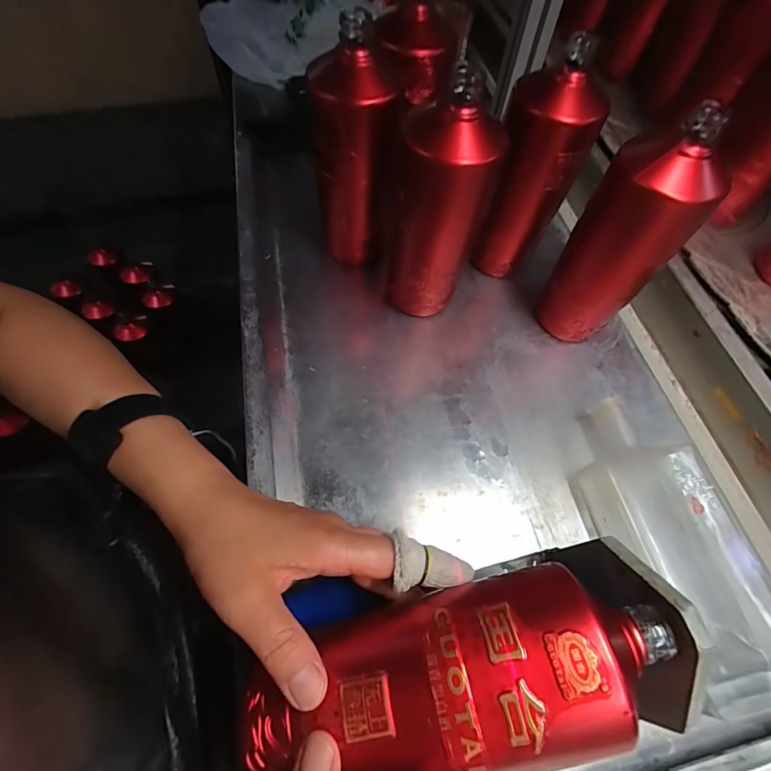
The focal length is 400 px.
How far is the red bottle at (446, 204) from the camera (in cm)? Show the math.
Opposite edges: (471, 67), (398, 311)
Actual size ≈ 23.9 cm
Apparent size = √((471 − 398)² + (311 − 67)²) = 255 px
Distance from the camera = focal length × actual size / apparent size = 400 × 23.9 / 255 = 37.5 cm
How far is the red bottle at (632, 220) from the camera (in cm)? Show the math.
Opposite edges: (727, 109), (541, 327)
Actual size ≈ 26.7 cm
Apparent size = √((727 − 541)² + (327 − 109)²) = 287 px
Distance from the camera = focal length × actual size / apparent size = 400 × 26.7 / 287 = 37.2 cm
